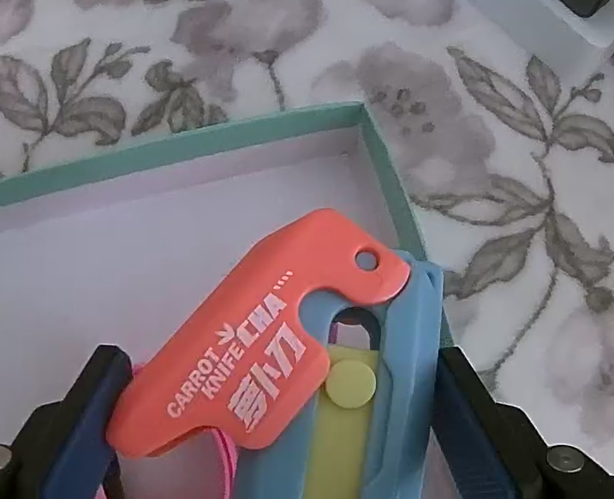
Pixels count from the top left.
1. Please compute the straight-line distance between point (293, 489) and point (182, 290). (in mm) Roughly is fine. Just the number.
95
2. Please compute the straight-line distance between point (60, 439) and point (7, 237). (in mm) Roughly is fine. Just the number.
131
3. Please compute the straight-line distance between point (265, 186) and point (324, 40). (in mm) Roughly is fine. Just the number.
74
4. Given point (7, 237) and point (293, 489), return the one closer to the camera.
point (293, 489)
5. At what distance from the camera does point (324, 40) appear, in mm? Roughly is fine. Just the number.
213
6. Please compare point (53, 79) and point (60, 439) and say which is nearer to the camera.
point (60, 439)
